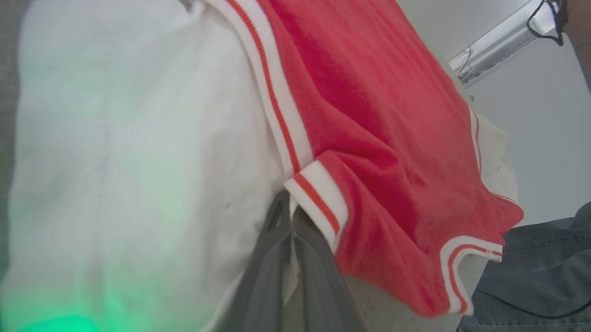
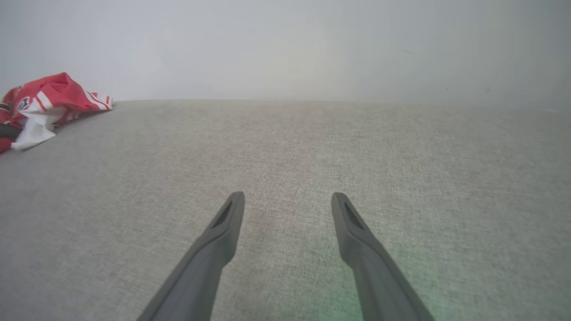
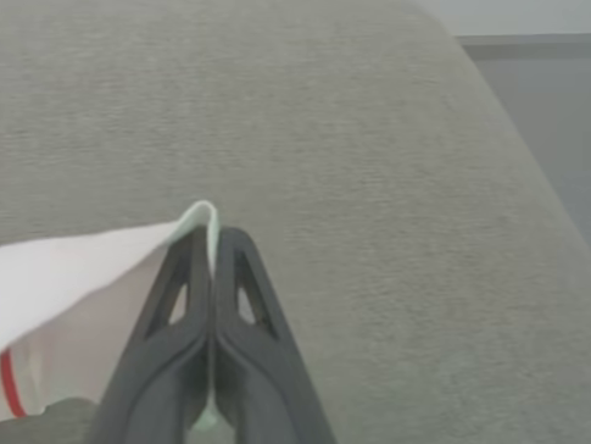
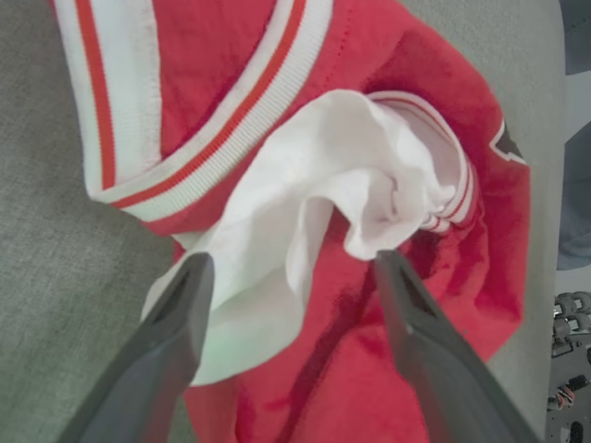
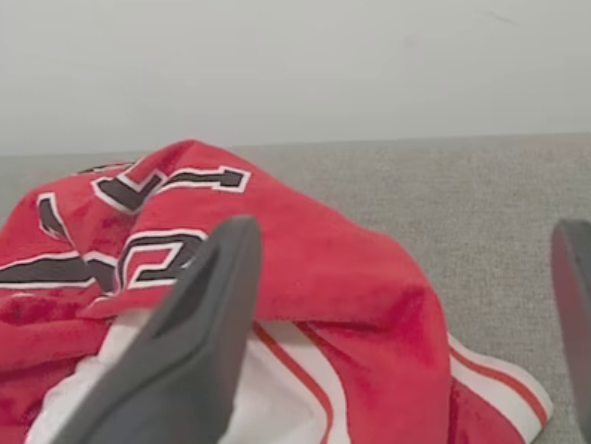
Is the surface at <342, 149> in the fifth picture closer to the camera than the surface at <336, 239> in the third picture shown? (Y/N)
N
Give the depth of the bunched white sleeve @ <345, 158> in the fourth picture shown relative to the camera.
5.1 inches
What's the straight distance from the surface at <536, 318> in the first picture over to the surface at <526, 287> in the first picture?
2.3 inches
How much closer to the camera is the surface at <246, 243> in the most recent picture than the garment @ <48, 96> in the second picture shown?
7.8 inches
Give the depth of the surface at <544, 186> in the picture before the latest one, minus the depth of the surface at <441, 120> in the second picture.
2.2 inches
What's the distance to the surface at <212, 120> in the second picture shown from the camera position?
10.5 inches
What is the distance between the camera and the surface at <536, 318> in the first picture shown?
16.3 inches
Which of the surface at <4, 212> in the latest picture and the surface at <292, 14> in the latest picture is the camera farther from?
the surface at <292, 14> in the latest picture
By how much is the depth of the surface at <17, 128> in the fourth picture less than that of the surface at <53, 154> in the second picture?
3.6 inches
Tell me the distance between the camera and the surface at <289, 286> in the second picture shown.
4.3 inches
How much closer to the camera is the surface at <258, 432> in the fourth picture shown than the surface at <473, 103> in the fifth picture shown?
18.3 inches
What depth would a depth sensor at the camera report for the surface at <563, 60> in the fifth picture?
22.1 inches
